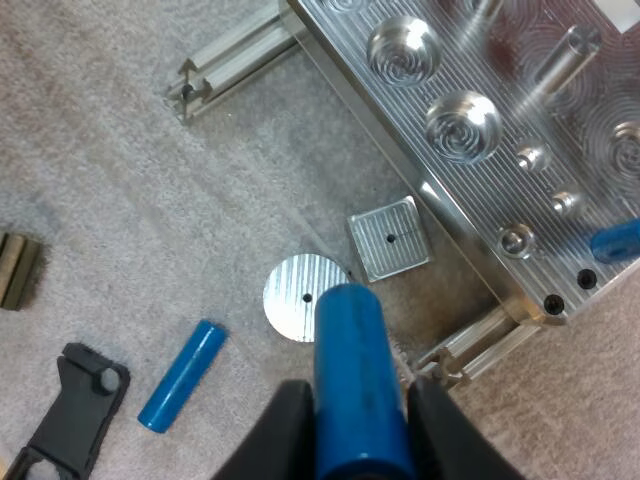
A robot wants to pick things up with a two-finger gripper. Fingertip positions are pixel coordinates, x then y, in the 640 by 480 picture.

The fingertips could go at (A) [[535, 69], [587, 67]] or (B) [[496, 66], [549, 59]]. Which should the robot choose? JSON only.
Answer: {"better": "A", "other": "finger_hits_object"}

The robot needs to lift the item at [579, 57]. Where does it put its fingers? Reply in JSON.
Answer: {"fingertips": [[530, 43], [589, 92]]}

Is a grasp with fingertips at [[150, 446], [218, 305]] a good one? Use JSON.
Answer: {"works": true}

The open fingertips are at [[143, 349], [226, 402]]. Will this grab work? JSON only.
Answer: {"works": true}

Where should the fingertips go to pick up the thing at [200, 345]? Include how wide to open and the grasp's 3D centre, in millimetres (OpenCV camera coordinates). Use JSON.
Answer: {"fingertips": [[155, 356], [215, 394]], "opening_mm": 41, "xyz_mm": [-82, 72, 352]}

